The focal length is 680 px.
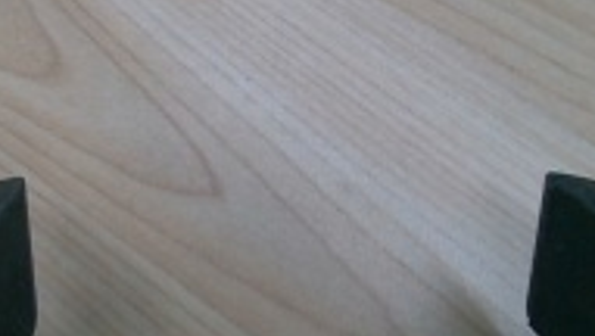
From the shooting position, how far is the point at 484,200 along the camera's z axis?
12.6 centimetres

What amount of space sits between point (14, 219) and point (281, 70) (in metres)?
0.065

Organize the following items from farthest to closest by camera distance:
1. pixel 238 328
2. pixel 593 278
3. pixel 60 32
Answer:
pixel 60 32, pixel 238 328, pixel 593 278

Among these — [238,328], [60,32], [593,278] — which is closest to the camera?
[593,278]

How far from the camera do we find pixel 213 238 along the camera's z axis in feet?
0.380

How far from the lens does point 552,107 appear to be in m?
0.137

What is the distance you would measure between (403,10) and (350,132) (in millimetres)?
32

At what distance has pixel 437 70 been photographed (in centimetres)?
13.7

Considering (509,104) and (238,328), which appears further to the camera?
(509,104)

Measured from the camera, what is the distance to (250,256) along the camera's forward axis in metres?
0.115

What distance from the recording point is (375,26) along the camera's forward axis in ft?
0.460

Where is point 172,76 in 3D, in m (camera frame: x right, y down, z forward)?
(-0.024, -0.018, 0.129)

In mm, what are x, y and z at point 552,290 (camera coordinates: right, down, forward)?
(33, 16, 93)

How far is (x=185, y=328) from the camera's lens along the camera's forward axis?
10.8 centimetres

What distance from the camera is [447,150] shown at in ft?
0.424

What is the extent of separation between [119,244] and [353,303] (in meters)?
0.041

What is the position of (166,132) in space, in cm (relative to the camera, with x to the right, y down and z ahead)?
(-2.4, -0.7, 12.4)

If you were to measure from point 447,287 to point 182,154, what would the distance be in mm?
52

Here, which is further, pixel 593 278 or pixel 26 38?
pixel 26 38

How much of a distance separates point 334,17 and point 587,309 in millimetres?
77

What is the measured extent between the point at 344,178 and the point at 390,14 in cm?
4.0

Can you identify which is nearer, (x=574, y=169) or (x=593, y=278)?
(x=593, y=278)

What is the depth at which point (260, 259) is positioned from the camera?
0.378 feet
